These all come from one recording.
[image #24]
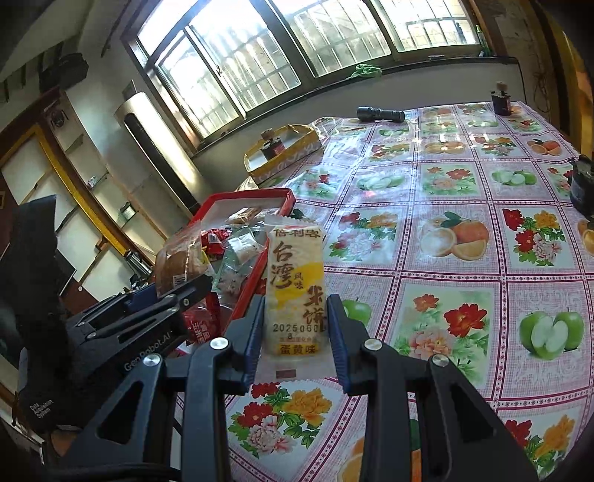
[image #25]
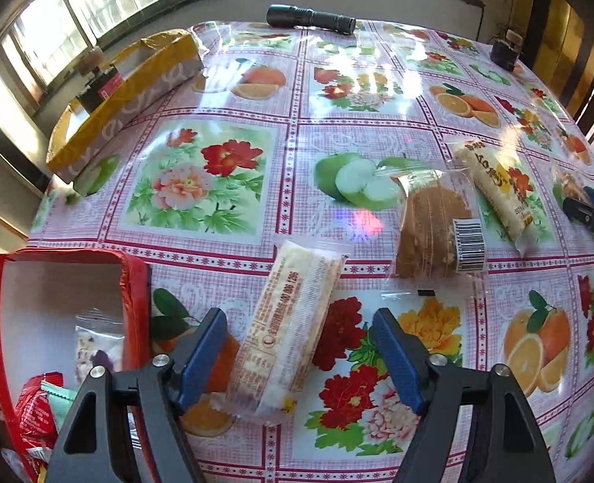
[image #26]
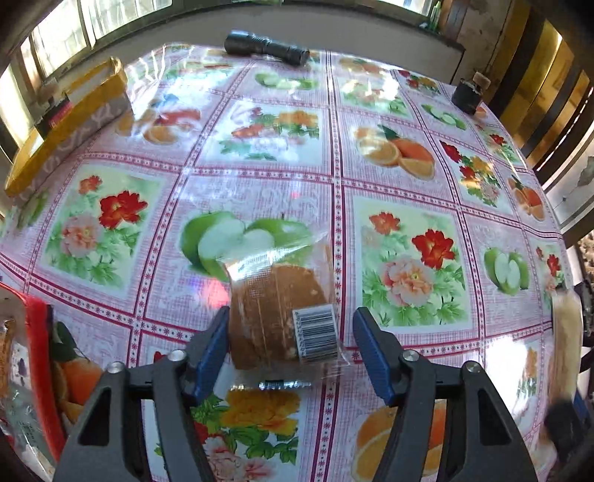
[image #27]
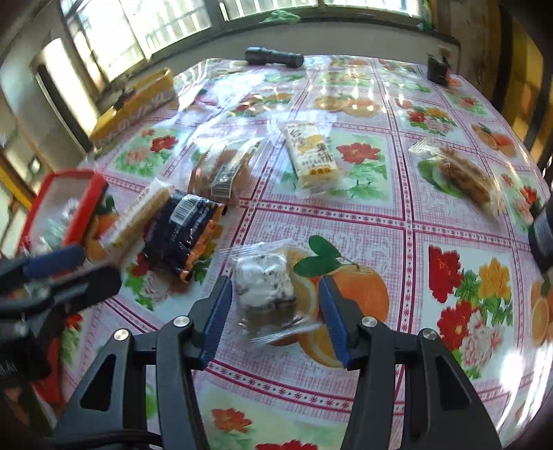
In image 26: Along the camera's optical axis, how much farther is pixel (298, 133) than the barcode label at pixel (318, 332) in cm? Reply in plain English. Estimated 9.2 cm.
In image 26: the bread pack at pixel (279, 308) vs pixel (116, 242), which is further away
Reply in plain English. Pixel (116, 242) is deeper.
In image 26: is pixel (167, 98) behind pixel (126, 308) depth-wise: Yes.
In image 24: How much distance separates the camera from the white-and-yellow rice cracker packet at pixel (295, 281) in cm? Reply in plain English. Its depth is about 11.8 cm.
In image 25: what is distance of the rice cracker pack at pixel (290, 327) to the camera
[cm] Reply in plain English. That's 10.3 cm.
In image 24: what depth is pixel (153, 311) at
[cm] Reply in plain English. 11.3 cm from the camera.
